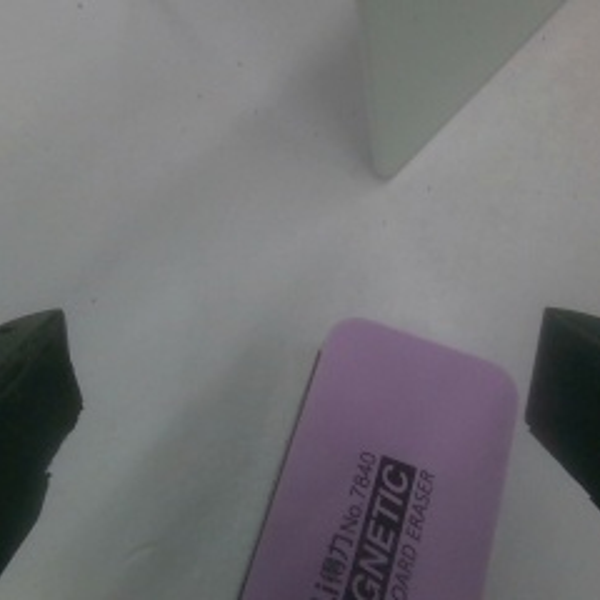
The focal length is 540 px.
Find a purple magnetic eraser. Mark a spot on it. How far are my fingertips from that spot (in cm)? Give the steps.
Where the fingertips would meet: at (294, 336), depth: about 11.4 cm
Purple magnetic eraser: at (381, 518), depth: about 12.6 cm
Ahead = object depth - fingertip depth = 12.6 - 11.4 = 1.2 cm
Right of the fingertips: about 2.2 cm
Down from the fingertips: about 4.4 cm
Distance = sqrt(ahead^2 + right^2 + down^2) = sqrt(1.2^2 + 2.2^2 + 4.4^2) = 5.1 cm
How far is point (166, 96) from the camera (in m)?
0.20
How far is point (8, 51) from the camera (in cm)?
20.5
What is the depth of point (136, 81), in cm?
20.2
